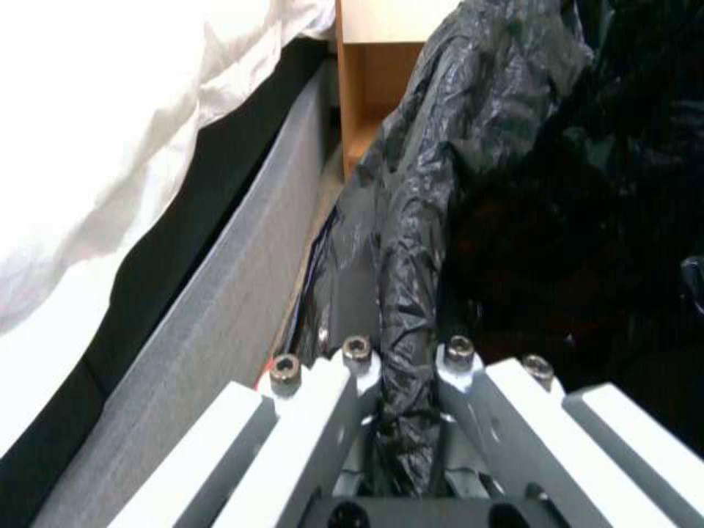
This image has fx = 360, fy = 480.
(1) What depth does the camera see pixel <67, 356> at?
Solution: 8.4 inches
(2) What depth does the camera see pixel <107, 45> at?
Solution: 8.9 inches
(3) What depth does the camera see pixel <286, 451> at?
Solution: 2.7 inches
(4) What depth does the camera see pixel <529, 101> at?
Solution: 5.4 inches
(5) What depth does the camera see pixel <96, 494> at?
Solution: 12.1 inches
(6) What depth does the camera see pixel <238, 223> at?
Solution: 21.8 inches
